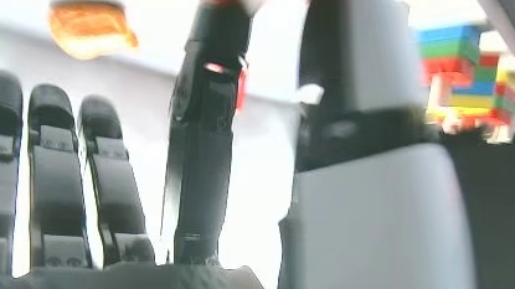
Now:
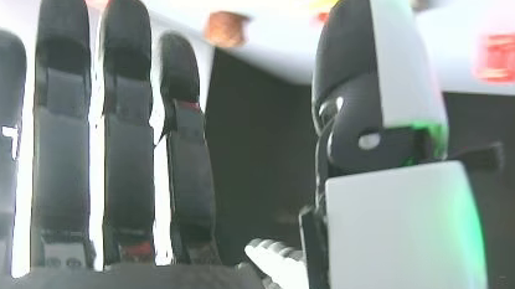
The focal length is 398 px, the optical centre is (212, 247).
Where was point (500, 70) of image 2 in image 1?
out of view
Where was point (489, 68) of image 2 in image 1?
out of view
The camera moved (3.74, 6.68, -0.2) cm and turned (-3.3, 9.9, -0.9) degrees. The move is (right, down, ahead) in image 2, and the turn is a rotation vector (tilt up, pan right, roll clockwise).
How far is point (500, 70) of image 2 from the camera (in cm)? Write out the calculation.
Same point in image 1: out of view, so can't triangulate
Depth by eye ≈ 38.2 cm
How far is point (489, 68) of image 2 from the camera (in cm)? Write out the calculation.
Same point in image 1: out of view, so can't triangulate
Depth by eye ≈ 38.8 cm
